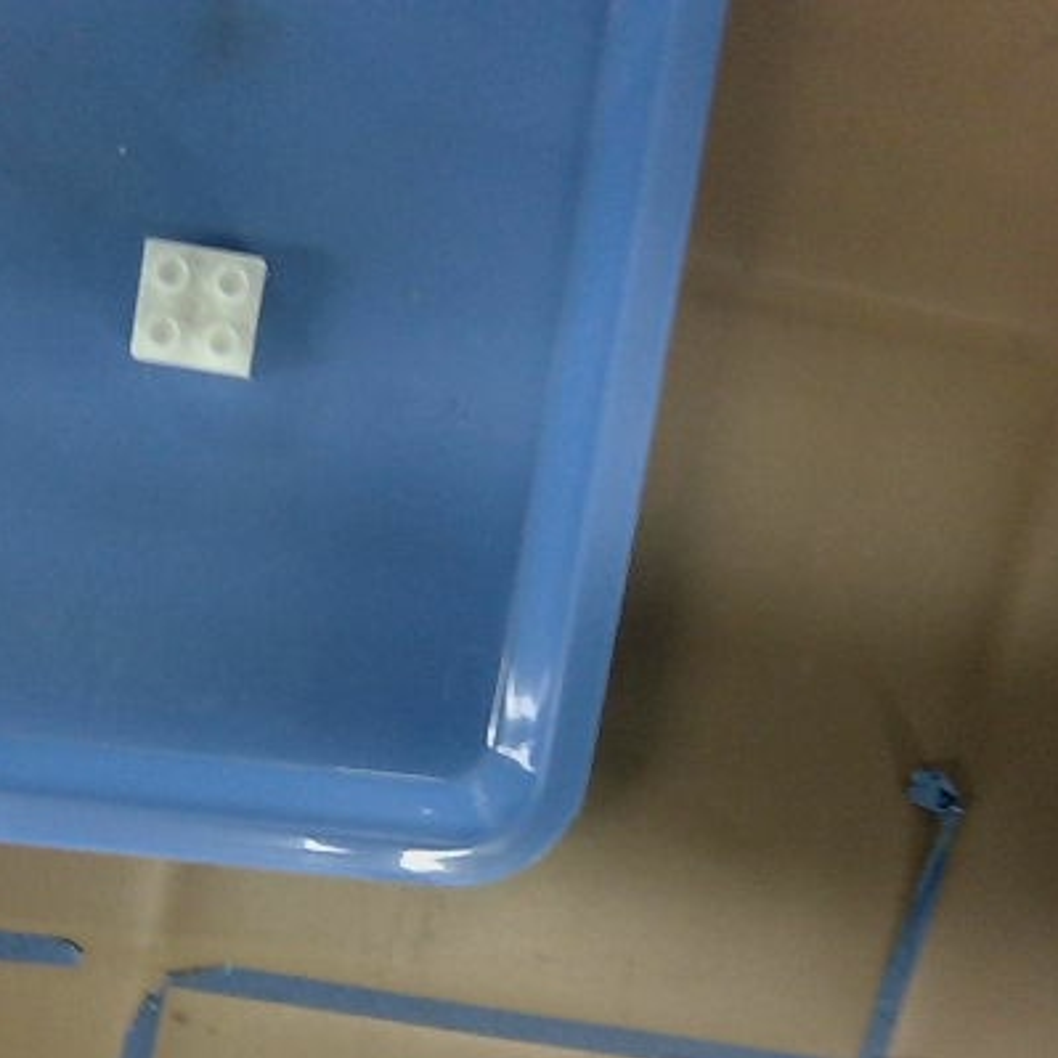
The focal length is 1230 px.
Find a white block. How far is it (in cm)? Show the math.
Position in the image: (200, 293)
Opposite edges: (138, 298), (259, 317)
Size in the image = √((259 − 138)² + (317 − 298)²) = 122 px
Physical size ≈ 3.5 cm
Depth = focal length × physical size / size in the image = 1230 × 3.5 / 122 = 35.3 cm
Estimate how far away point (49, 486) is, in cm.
37.6
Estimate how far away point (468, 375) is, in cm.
38.1
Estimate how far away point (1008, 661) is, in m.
0.42
